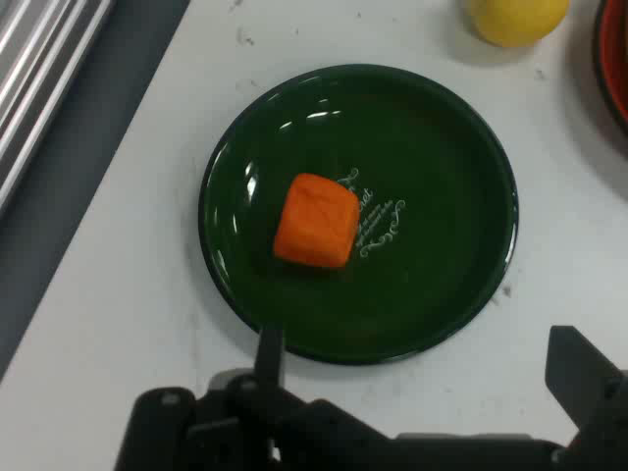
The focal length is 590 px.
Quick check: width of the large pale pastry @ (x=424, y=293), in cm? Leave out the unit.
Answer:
not in view
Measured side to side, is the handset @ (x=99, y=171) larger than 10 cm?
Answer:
not in view
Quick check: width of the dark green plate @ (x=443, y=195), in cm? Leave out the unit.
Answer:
22.0
